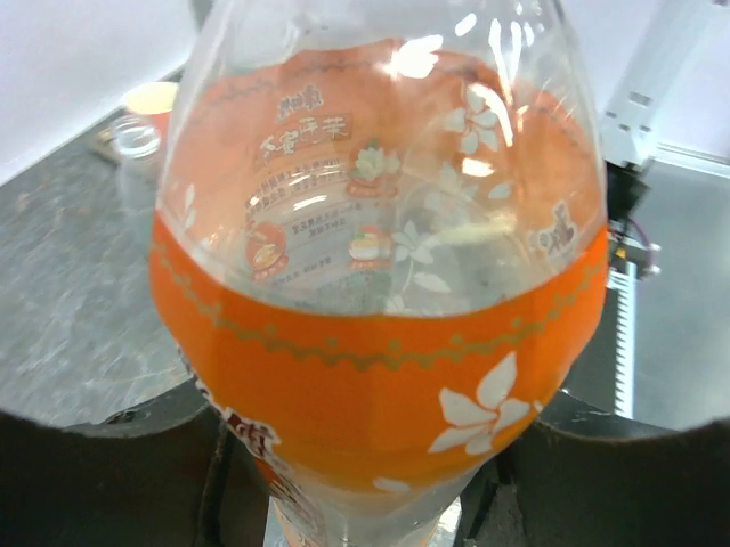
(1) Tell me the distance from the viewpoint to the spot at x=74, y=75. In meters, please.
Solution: approx. 0.70 m
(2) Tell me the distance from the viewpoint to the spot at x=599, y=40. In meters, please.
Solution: approx. 0.68 m
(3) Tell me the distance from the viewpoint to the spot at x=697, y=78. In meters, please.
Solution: approx. 0.67 m
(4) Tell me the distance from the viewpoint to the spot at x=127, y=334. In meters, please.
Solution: approx. 0.47 m
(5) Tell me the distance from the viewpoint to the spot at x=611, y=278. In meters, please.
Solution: approx. 0.55 m
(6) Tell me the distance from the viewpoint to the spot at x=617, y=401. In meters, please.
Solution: approx. 0.45 m
